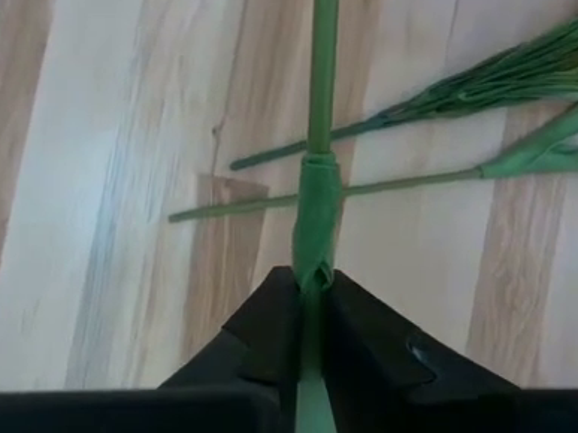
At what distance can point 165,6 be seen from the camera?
0.258 m

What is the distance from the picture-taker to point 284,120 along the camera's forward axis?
0.270 metres

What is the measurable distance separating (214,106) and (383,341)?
0.701 feet

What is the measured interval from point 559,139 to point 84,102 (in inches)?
10.79

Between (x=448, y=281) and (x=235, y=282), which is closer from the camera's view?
(x=235, y=282)

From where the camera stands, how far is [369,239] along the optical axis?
0.279m

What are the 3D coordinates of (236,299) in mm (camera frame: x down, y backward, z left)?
(46, -266, 29)

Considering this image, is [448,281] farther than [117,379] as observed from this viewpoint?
Yes

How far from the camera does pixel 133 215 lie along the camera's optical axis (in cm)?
25.6

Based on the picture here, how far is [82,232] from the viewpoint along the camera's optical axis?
251 millimetres

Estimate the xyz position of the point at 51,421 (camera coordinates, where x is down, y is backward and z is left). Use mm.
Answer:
(15, -35, 18)

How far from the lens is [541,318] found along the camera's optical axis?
30.0 centimetres

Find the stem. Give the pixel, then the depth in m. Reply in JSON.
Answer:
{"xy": [314, 241], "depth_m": 0.098}

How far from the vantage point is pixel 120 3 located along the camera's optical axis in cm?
25.3

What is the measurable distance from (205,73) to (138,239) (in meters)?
0.097

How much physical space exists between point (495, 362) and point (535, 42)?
0.618 feet

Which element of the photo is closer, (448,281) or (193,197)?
(193,197)

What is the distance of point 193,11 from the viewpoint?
26.0 cm
